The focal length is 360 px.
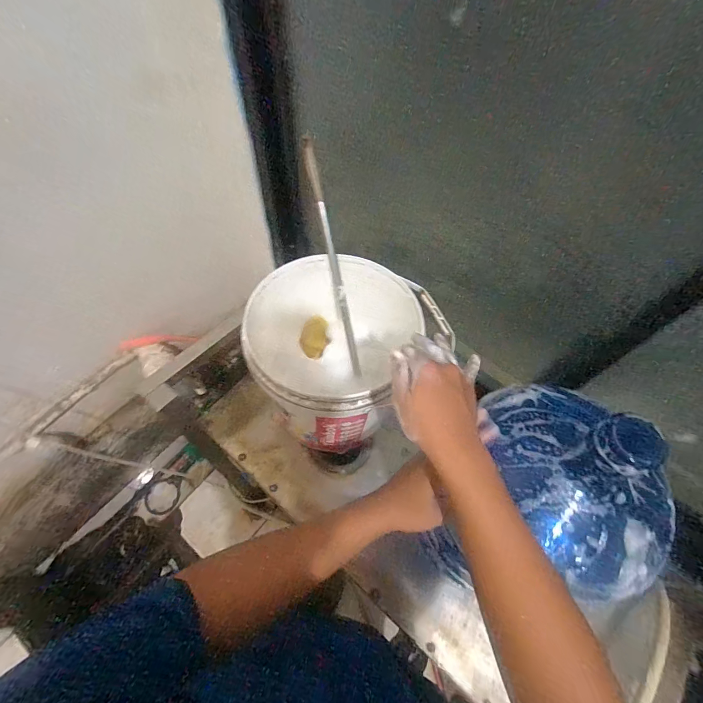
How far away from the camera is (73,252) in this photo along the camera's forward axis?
0.848 meters

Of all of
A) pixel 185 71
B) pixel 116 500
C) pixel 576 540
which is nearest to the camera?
pixel 576 540

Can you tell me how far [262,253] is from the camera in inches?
45.91

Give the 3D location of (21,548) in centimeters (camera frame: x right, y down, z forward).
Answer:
(-94.1, 56.0, 103.8)

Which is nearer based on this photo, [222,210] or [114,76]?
[114,76]

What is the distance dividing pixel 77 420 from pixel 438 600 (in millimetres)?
993

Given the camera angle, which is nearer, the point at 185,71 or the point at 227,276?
the point at 185,71

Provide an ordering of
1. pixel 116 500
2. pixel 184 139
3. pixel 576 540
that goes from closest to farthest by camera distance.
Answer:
pixel 576 540
pixel 184 139
pixel 116 500

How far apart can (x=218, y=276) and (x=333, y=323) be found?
50.9cm

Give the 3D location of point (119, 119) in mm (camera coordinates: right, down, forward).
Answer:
(-483, -483, 759)

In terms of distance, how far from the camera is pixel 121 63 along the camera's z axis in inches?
27.37

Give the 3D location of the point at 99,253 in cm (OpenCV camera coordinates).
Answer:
(-61.6, -24.0, 89.0)

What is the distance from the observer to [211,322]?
118.9cm

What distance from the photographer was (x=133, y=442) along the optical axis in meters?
1.171

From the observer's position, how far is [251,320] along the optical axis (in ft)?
2.191

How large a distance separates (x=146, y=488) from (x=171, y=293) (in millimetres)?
799

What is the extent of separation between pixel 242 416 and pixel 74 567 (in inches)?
40.03

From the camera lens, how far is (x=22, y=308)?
81.8 centimetres

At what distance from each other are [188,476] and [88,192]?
104.6 centimetres

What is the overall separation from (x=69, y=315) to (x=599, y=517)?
1.124 m

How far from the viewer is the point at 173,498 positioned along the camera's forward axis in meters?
1.456

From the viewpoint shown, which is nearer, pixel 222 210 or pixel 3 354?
pixel 3 354

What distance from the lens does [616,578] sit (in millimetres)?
377
